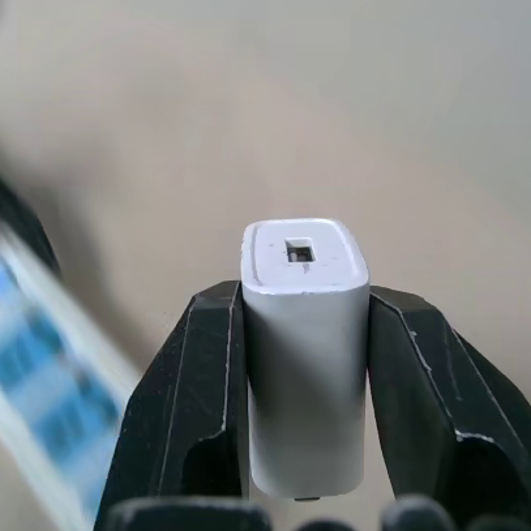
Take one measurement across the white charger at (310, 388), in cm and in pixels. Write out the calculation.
Actual size: about 5.3 cm
Endpoints: (302, 220), (316, 496)
Size in pixels = sqrt((316 - 302)^2 + (496 - 220)^2) = 276 px
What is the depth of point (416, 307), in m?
0.08
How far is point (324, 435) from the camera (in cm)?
9.3
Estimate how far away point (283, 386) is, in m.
0.09
